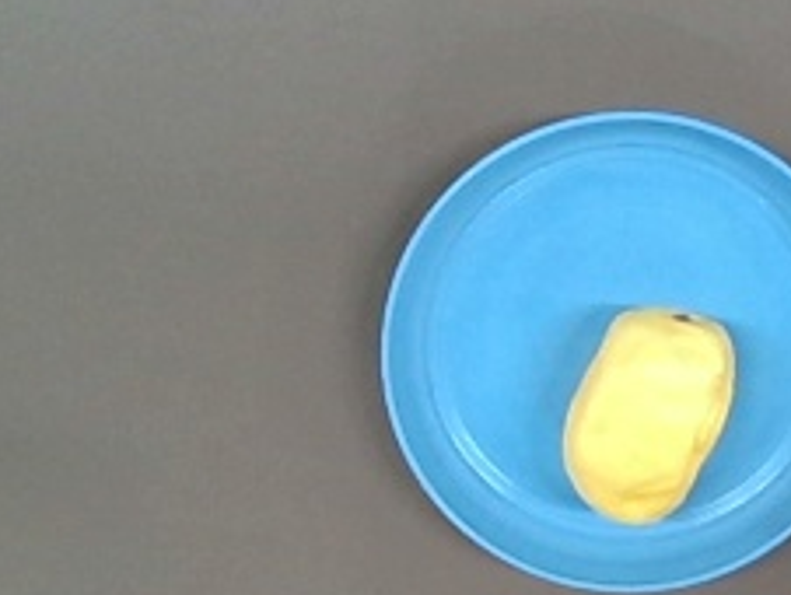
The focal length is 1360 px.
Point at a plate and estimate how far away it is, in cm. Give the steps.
Pixel: (481, 292)
Edge pixels: (630, 113), (630, 593)
Apparent span = 593 - 113 = 480 px
Actual span ≈ 19.8 cm
Distance from the camera = focal length * actual span / apparent span = 1360 * 19.8 / 480 = 56.1 cm
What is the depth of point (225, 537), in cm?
58.6
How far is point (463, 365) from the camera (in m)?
0.557
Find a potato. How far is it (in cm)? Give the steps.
Pixel: (652, 414)
Edge pixels: (598, 513), (696, 316)
Apparent span = sqrt((696 - 598)^2 + (513 - 316)^2) = 220 px
Actual span ≈ 8.8 cm
Distance from the camera = focal length * actual span / apparent span = 1360 * 8.8 / 220 = 54.4 cm
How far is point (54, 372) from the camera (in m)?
0.567
